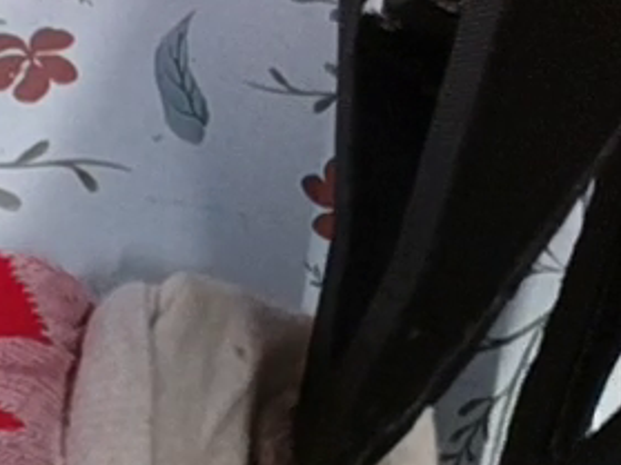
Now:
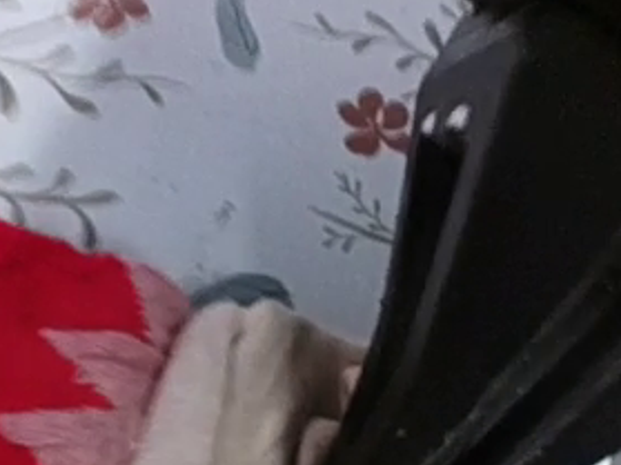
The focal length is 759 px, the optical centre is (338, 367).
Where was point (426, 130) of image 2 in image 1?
moved
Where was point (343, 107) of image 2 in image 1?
[309, 183]
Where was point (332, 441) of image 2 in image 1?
moved
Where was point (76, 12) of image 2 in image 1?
out of view
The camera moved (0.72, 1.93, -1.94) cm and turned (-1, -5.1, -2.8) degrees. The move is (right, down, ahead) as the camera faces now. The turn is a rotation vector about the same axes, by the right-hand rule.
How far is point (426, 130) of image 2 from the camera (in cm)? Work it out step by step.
Match in image 1: it moved, so can't triangulate
Estimated depth ≈ 11.8 cm
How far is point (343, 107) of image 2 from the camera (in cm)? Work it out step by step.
Match in image 1: (309, 183)
Lens distortion: too large to triangulate
Estimated depth ≈ 15.5 cm
